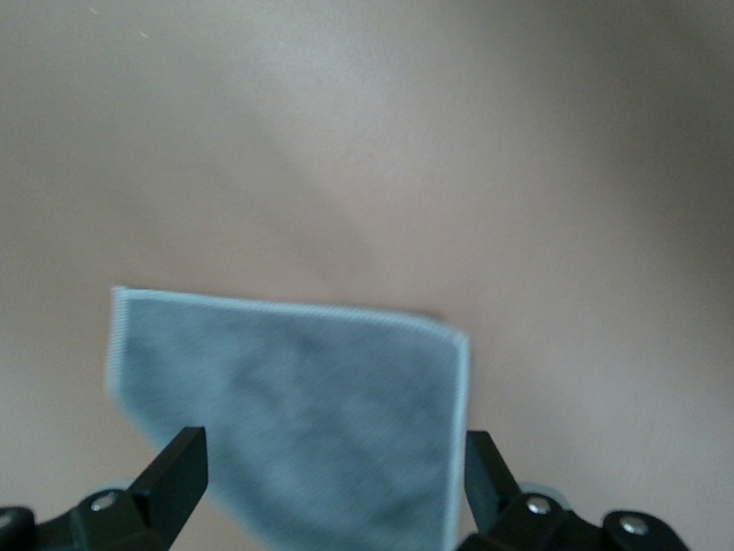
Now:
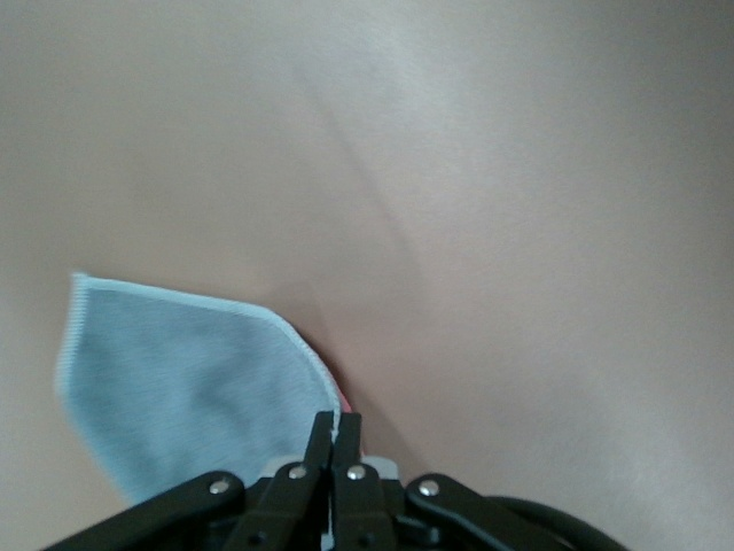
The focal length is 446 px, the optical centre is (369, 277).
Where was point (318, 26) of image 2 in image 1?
[270, 56]
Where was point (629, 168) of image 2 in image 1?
[525, 128]
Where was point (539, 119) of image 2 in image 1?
[454, 103]
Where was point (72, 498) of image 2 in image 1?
hidden
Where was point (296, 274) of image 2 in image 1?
[291, 256]
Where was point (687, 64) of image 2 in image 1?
[551, 47]
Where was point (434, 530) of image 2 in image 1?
on the gripper
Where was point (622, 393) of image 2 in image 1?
[551, 294]
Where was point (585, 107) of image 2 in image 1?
[486, 88]
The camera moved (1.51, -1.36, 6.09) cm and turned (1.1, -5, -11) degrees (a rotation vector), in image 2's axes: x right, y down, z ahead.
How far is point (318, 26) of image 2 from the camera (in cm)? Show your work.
In image 1: (270, 56)
Lens distortion: small
With the camera's turn undone = (270, 56) rotated by (-1.1, 5, 11) degrees = (353, 58)
Parallax in x = 353 - 318 = 35 px
Pixels from centre = 353 - 369 = -16 px
Depth = (focal length * move right - pixels from centre * move ahead) / parallax = (446 * 1.51 - (-16) * 6.09) / 35 = (673.46 - (-97.44)) / 35 = 770.9 / 35 = 22.0 cm
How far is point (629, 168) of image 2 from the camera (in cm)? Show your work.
In image 1: (525, 128)
Lens distortion: small
With the camera's turn undone = (525, 128) rotated by (-1.1, 5, 11) degrees = (595, 169)
Parallax in x = 595 - 629 = -34 px
Pixels from centre = 595 - 369 = 226 px
Depth = (focal length * move right - pixels from centre * move ahead) / parallax = (446 * 1.51 - 226 * 6.09) / (-34) = (673.46 - 1376.34) / (-34) = -702.88 / (-34) = 20.7 cm
